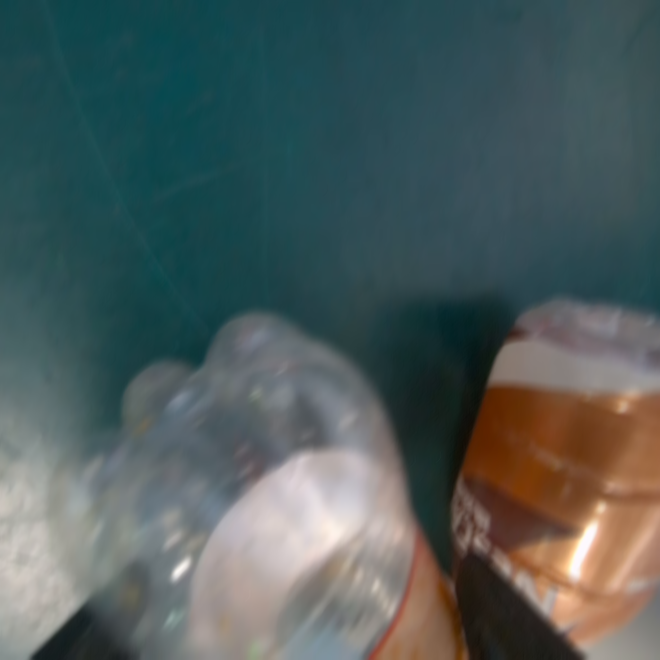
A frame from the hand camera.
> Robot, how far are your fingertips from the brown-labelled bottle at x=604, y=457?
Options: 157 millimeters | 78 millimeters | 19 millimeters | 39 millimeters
78 millimeters
